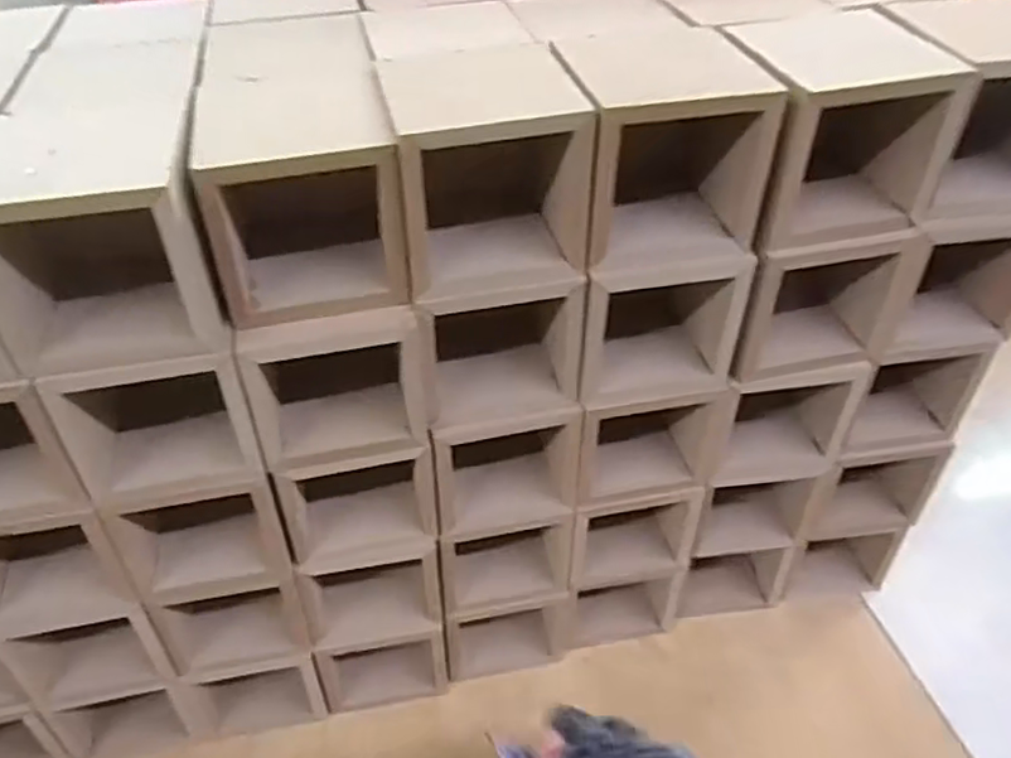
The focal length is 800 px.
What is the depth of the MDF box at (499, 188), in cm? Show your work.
Edges: (489, 46), (487, 289)
Actual span ~ 8.6 cm
Span in the image = sqrt((489 - 487)**2 + (289 - 46)**2) = 243 px
Distance = focal length * actual span / span in the image = 800 * 8.6 / 243 = 28.3 cm
